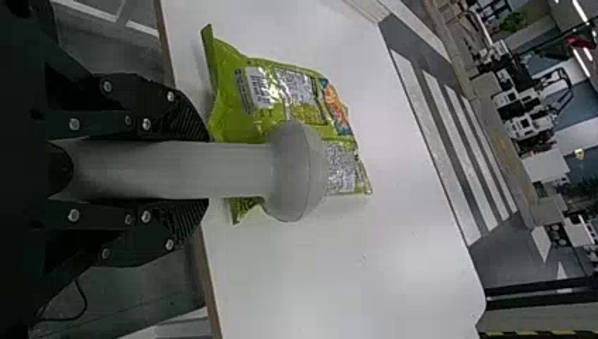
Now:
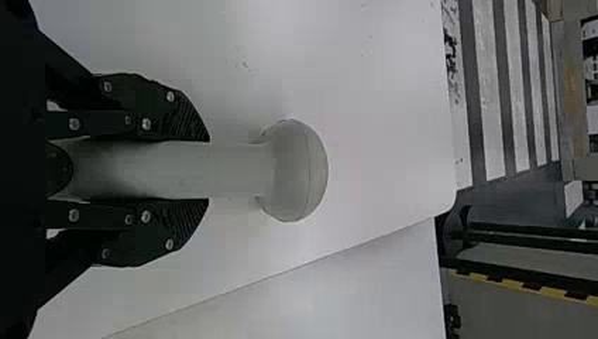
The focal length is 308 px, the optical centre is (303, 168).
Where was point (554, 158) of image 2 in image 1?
[514, 210]
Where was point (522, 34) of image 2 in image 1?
[453, 114]
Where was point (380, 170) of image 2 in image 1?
[441, 295]
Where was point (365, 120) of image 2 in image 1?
[424, 262]
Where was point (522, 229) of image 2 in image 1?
[516, 287]
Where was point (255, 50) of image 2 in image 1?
[368, 245]
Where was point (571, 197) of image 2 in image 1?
[540, 241]
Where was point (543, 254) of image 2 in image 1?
[544, 310]
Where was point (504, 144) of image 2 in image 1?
[470, 208]
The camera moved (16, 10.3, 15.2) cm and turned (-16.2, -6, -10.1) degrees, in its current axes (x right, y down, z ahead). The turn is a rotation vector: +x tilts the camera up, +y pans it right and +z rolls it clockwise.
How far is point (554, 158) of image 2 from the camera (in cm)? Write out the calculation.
Same point in image 1: (514, 210)
Lens distortion: small
Corrected for the turn = (514, 210) rotated by (16.2, 6, 10.1) degrees = (557, 165)
Shift in y = 165 − 158 = 7 px, too small to triangulate
Depth by eye ≈ 473.1 cm
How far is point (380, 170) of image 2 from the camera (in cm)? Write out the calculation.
Same point in image 1: (441, 295)
Lens distortion: small
Corrected for the turn = (441, 295) rotated by (16.2, 6, 10.1) degrees = (452, 229)
Shift in x = 452 − 380 = 72 px
Pixels from centre = 452 − 303 = 149 px
Depth = (focal length × move right − pixels from centre × move ahead) ÷ shift = (308 × 16 − 149 × 15.2) ÷ 72 = (4928 − 2264.8) ÷ 72 = 2663.2 ÷ 72 = 37.0 cm
